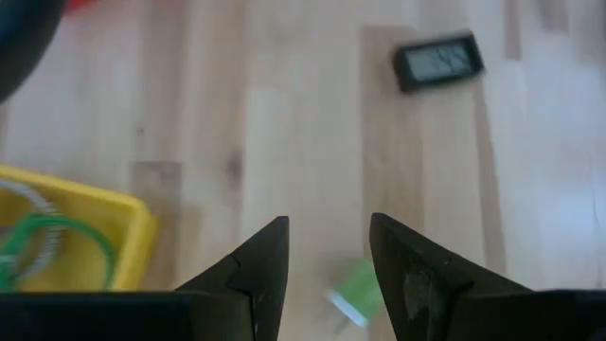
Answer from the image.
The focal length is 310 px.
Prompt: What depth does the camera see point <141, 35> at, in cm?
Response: 23.6 centimetres.

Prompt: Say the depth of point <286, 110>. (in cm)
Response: 23.3 centimetres.

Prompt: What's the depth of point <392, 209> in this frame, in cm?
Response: 22.5 centimetres.

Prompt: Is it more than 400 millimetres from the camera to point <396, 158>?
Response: No.

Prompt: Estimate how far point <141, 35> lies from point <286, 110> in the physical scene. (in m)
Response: 0.127 metres.

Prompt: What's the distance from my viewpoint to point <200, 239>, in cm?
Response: 21.7 centimetres.

